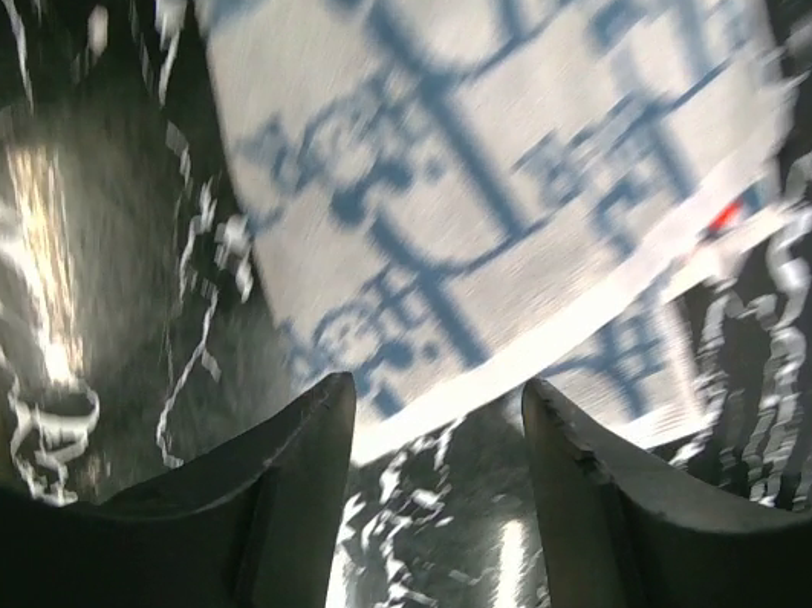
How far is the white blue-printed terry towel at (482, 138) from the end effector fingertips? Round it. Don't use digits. Ten centimetres.
